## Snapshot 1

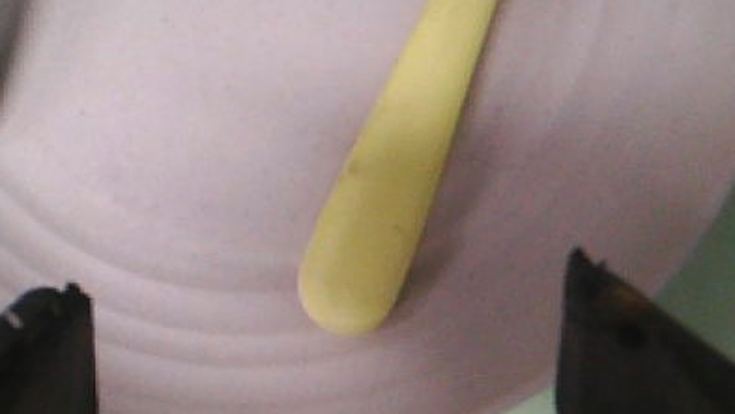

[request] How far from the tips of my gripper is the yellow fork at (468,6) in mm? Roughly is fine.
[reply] 106mm
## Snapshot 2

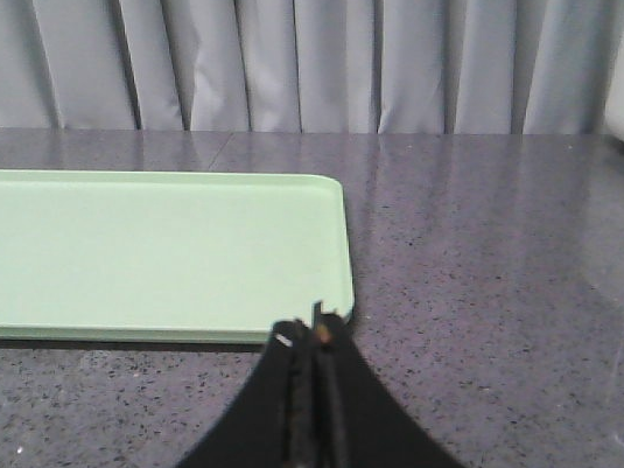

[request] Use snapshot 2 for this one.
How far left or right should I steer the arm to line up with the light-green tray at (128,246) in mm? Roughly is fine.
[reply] 125mm to the left
